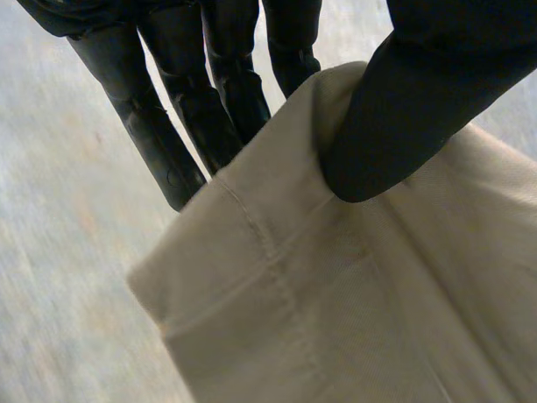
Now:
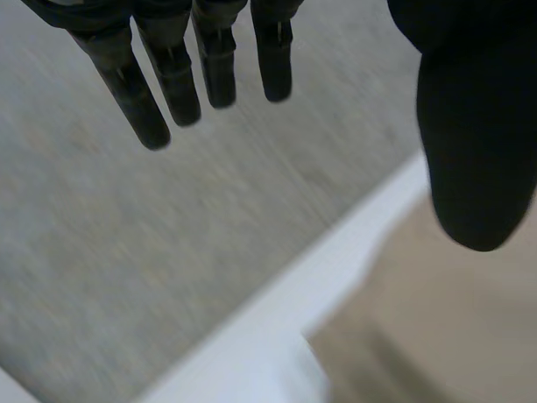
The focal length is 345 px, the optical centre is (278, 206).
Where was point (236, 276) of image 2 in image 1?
out of view
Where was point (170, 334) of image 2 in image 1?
out of view
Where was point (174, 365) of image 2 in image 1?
out of view
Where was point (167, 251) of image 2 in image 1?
out of view
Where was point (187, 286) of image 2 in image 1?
out of view
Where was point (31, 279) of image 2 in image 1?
out of view
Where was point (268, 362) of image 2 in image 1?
out of view
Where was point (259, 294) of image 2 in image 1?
out of view
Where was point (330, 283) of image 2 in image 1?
out of view
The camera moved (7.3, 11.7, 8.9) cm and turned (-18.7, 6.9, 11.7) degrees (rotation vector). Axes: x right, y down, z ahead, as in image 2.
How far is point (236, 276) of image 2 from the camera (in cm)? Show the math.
Same point in image 1: out of view, so can't triangulate
Estimated depth ~ 63.0 cm
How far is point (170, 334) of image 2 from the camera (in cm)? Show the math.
Same point in image 1: out of view, so can't triangulate
Estimated depth ~ 60.4 cm
